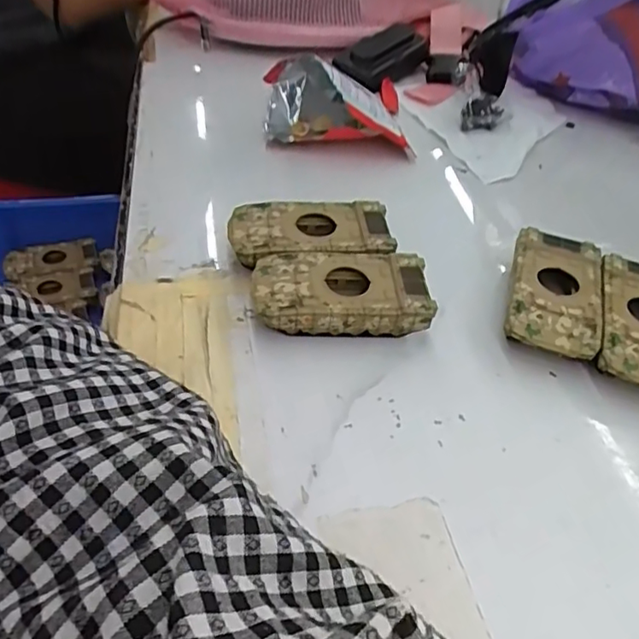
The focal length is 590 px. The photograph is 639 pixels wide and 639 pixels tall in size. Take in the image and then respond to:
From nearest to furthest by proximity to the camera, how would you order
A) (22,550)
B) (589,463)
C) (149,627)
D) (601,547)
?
(149,627) < (22,550) < (601,547) < (589,463)

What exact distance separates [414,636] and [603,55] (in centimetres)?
54.0

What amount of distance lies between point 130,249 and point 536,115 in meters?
0.380

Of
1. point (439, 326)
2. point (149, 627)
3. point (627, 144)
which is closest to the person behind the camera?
point (149, 627)

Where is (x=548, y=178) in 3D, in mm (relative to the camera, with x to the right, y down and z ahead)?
(188, -116, 482)

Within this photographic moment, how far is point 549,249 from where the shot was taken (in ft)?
1.188

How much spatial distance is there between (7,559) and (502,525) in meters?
0.196

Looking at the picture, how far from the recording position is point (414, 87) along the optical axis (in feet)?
1.840

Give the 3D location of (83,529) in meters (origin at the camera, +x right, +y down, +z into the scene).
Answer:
(-0.066, 0.059, 0.164)

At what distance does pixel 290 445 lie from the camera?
0.276 m

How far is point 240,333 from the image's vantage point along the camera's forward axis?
32.4cm

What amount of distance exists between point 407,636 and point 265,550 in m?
0.041

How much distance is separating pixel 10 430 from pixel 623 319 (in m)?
0.302

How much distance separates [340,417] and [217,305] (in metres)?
0.099

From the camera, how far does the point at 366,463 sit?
0.274 m

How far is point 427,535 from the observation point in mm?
251

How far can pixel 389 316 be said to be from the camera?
0.312 meters

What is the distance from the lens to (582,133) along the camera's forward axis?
0.531 meters

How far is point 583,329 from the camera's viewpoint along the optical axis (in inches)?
12.50

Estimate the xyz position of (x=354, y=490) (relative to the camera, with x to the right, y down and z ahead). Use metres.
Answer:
(0.016, 0.077, 0.265)

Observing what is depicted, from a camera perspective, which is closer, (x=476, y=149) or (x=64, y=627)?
(x=64, y=627)

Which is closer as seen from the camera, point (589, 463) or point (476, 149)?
point (589, 463)
